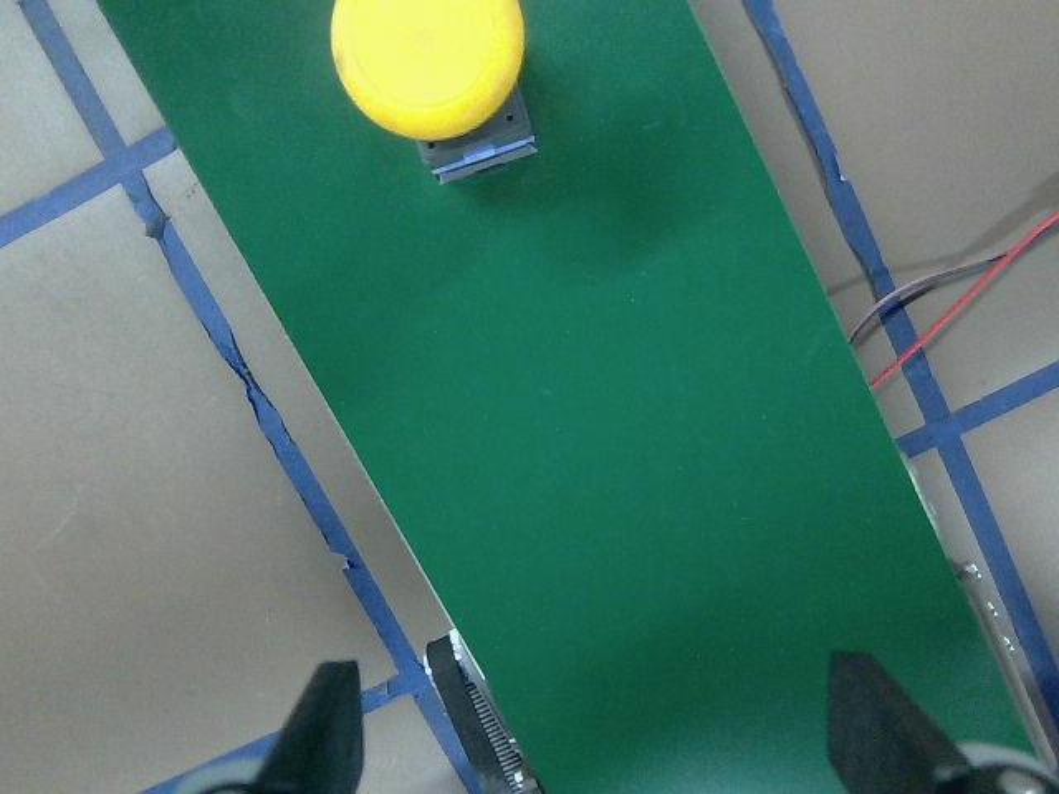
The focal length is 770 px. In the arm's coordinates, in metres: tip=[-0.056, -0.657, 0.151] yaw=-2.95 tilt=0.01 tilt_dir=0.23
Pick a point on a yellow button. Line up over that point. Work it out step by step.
Yellow button: at (427, 63)
Spot straight below the gripper: (574, 552)
Error right in the image ≈ -0.031 m
Error up in the image ≈ 0.125 m
Image right, in the arm's axes = (cos(yaw), sin(yaw)) = (cos(-2.95), sin(-2.95)) = (-0.982, -0.190)
Image up, in the arm's axes = (-sin(yaw), cos(yaw)) = (0.190, -0.982)
Move = error right * image right + error up * image up = -0.031 * (-0.982, -0.190) + 0.125 * (0.190, -0.982) = (0.054, -0.117) m
New position = tip + move = (-0.056, -0.657) + (0.054, -0.117) = (-0.002, -0.774) m
Distance to move = sqrt(0.054^2 + (-0.117)^2) = 0.129 m
Lined up to begin with (within 0.02 m)? 0.129 >= 0.02, so no
